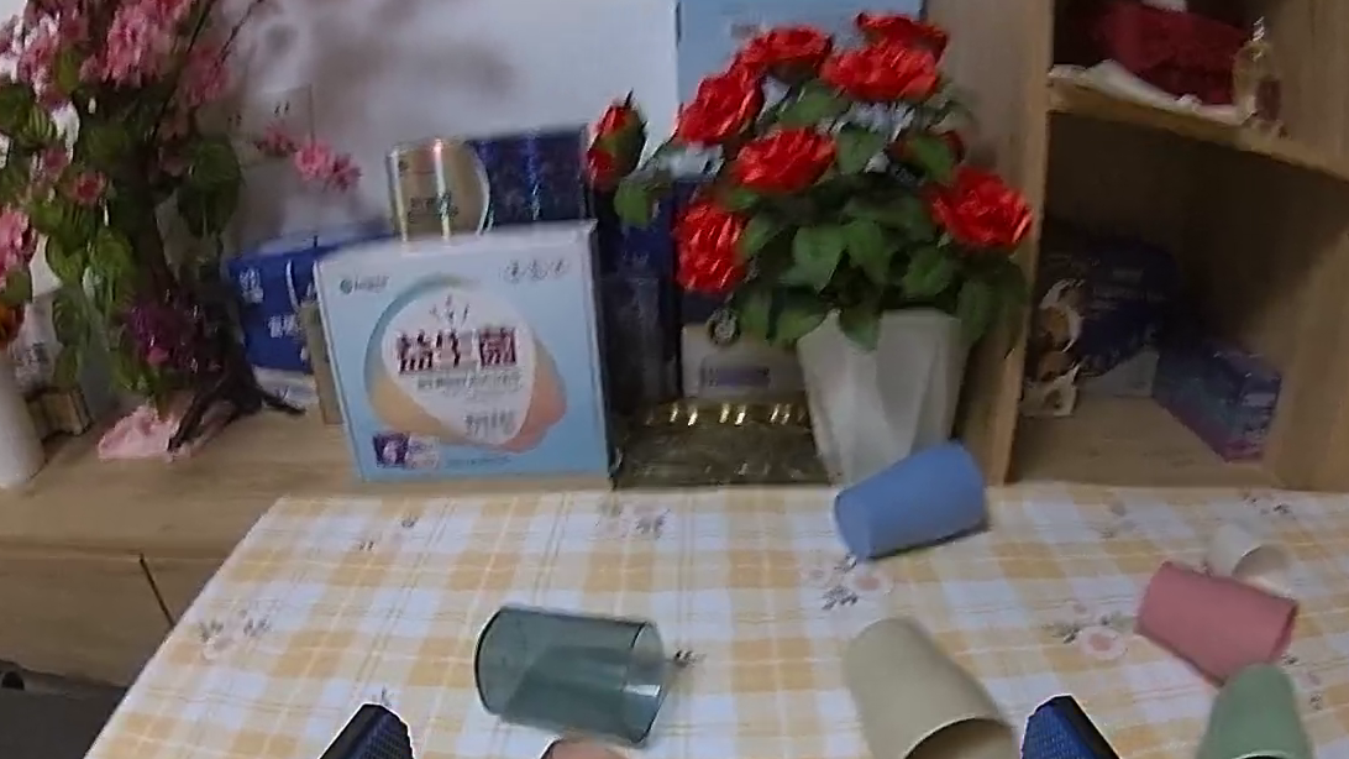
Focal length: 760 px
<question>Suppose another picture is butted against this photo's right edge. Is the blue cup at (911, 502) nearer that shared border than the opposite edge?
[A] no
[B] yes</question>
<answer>B</answer>
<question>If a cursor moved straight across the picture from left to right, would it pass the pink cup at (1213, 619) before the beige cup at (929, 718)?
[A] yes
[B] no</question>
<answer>B</answer>
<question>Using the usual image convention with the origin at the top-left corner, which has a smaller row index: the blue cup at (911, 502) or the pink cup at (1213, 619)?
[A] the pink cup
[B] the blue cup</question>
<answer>B</answer>
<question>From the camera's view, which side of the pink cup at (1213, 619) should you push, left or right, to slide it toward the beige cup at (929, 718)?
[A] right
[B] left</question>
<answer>A</answer>
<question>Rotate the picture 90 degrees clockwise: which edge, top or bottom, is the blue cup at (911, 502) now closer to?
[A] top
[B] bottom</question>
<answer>B</answer>
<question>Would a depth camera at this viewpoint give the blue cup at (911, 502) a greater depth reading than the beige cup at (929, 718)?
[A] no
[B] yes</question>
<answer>B</answer>
